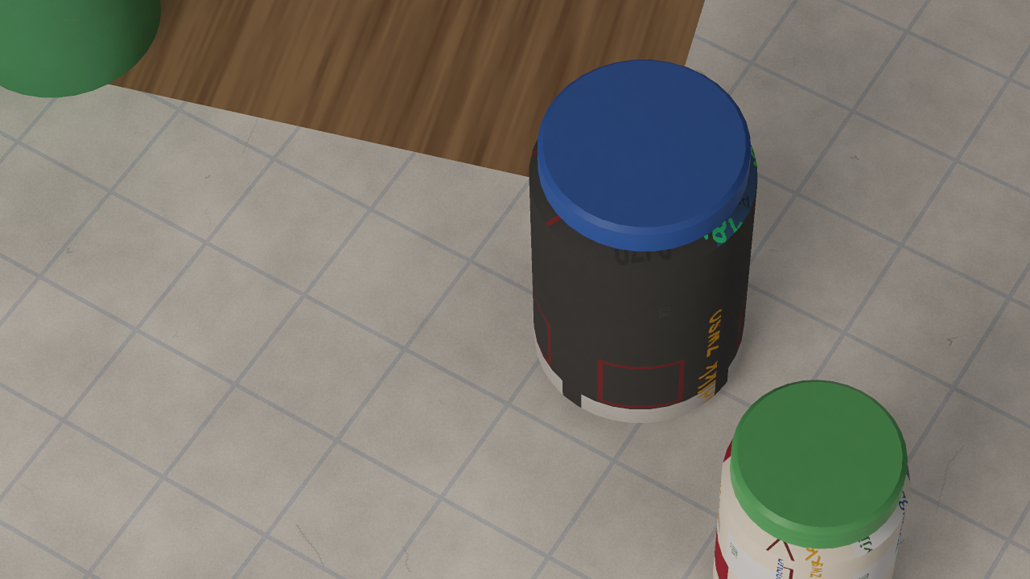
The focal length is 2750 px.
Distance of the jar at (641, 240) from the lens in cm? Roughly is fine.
Looks like 99 centimeters.

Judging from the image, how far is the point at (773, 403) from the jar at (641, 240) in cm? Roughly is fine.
8 centimeters or so.

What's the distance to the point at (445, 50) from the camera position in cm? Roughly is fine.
120 centimeters, roughly.

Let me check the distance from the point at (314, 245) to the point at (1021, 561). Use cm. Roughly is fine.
About 32 centimeters, straight-line.

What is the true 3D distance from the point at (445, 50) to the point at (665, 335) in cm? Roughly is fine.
Best guess: 22 centimeters.

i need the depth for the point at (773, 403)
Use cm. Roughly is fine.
The depth is 99 centimeters.

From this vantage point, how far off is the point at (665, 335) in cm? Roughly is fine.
It's roughly 104 centimeters from the lens.

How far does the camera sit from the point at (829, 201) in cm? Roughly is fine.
116 centimeters.

